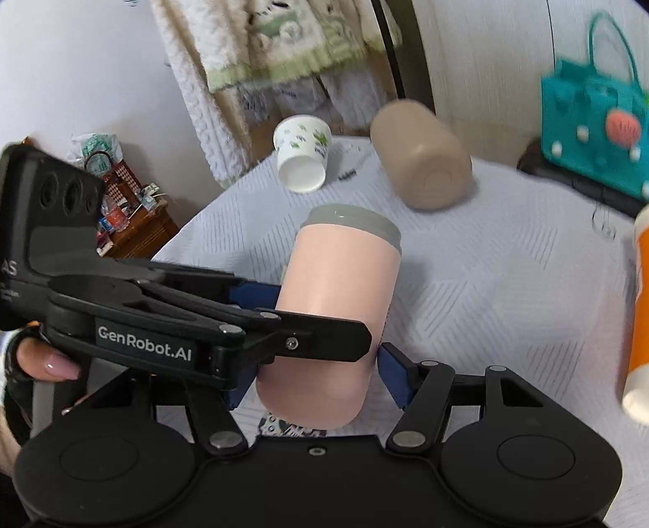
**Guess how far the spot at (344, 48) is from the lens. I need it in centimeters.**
Somewhere near 57.0 cm.

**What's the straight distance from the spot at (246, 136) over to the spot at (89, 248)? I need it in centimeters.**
About 86.3 cm, straight-line.

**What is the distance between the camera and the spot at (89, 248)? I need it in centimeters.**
The depth is 14.3 cm.

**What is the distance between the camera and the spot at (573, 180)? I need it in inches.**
Estimated at 18.4 in.

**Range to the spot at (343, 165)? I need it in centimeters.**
36.3 cm from the camera.

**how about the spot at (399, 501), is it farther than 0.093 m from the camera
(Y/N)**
N

